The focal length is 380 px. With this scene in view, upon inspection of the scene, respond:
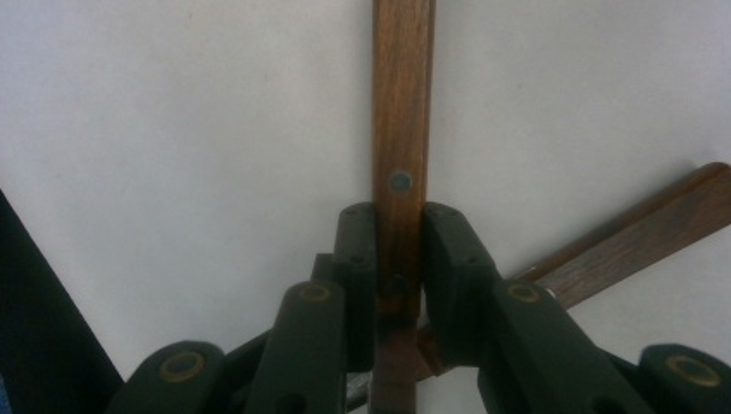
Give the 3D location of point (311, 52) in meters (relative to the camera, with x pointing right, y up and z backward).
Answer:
(-0.016, 0.047, -0.113)

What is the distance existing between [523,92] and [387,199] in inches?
2.30

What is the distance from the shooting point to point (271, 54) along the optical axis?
0.373ft

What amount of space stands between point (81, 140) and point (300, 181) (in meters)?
0.071

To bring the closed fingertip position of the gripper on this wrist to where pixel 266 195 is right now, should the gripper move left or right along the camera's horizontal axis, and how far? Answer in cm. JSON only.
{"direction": "left", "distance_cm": 3.9}

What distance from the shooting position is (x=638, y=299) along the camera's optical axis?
11.3 centimetres

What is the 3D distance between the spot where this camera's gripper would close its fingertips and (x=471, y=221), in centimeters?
2.4

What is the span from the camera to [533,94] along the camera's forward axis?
0.111m

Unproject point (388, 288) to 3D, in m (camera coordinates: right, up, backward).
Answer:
(0.006, -0.020, -0.090)

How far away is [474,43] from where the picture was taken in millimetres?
111

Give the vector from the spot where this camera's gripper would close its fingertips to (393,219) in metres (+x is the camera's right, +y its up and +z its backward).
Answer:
(-0.002, 0.004, 0.025)

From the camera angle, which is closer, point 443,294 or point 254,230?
point 443,294

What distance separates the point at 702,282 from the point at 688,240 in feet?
0.057

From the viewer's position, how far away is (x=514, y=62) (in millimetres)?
111

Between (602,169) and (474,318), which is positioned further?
(602,169)

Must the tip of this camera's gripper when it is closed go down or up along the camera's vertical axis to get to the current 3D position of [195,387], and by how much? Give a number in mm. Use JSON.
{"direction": "down", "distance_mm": 18}

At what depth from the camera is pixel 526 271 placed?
4.49 inches

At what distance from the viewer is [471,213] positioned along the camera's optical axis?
0.373 feet

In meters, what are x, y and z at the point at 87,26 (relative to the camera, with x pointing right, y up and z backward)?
(-0.086, 0.056, -0.115)

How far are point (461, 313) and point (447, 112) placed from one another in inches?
2.50

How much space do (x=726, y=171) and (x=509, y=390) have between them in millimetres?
89

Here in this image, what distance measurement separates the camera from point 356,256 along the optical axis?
0.239 feet

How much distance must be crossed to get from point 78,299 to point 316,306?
10.3 centimetres

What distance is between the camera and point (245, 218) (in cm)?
11.7
